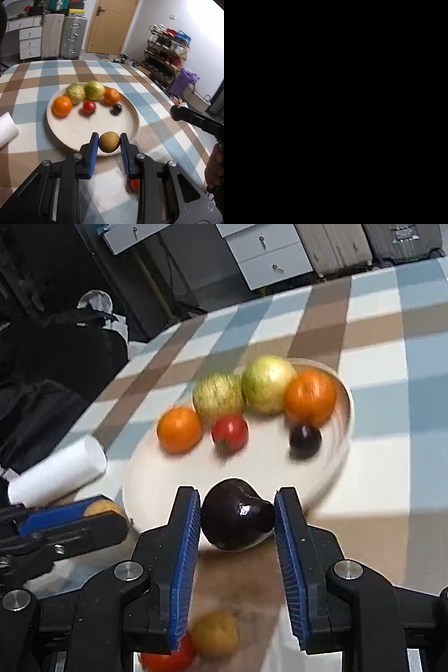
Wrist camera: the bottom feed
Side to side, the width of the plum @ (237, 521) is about twenty-six millimetres.
